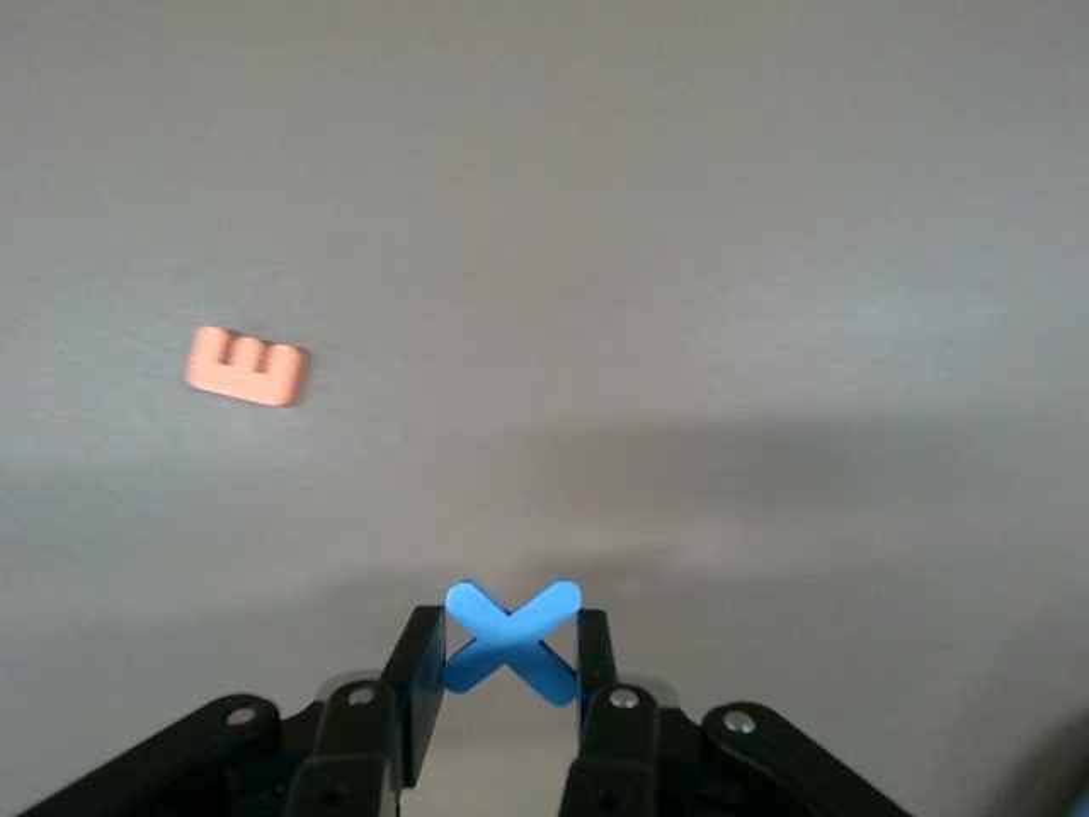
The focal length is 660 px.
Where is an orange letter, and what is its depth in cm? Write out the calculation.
Pixel: (225, 366)
Edges: (190, 353), (298, 380)
Size in the image = √((298 − 190)² + (380 − 353)²) = 111 px
True size ≈ 3.4 cm
Depth = focal length × true size ÷ size in the image = 660 × 3.4 ÷ 111 = 20.2 cm
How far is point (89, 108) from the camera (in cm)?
21.3
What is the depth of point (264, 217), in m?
0.22
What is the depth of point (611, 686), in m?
0.12
